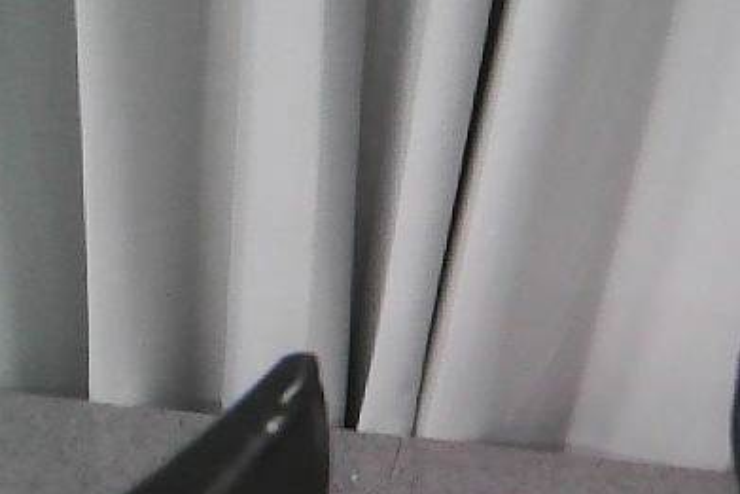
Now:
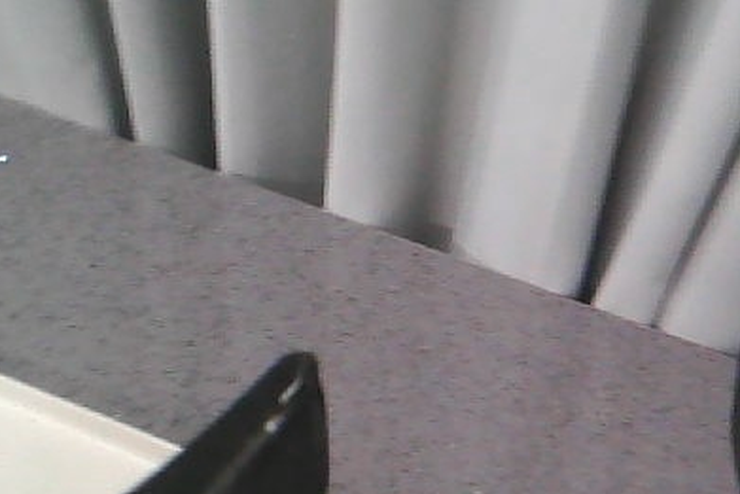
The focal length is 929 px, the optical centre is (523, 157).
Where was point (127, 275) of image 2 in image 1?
out of view
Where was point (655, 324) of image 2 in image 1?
[413, 432]
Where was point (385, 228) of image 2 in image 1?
[150, 406]
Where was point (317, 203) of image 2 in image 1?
[80, 397]
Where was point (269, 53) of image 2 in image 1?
[15, 262]
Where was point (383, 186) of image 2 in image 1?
[143, 363]
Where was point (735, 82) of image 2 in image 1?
[423, 200]
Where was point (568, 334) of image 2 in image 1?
[335, 456]
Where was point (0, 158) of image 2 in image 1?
out of view
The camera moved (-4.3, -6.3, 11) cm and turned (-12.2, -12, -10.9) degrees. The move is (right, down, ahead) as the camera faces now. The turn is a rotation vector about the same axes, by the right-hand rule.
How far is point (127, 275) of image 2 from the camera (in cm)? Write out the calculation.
In image 1: out of view, so can't triangulate
Depth by eye ≈ 57.2 cm
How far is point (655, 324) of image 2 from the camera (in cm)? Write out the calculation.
In image 1: (413, 432)
Lens distortion: small
Corrected for the turn = (413, 432) rotated by (12.2, 12, 10.9) degrees = (579, 220)
Disparity in y = 220 - 324 = -104 px
Pixels from centre = 220 - 157 = 63 px
Depth = (focal length × move down - pixels from centre × move ahead) / disparity = (929 × (-6.3) - 63 × 11) / (-104) = (-5852.7 - 693) / (-104) = -6545.7 / (-104) = 62.9 cm
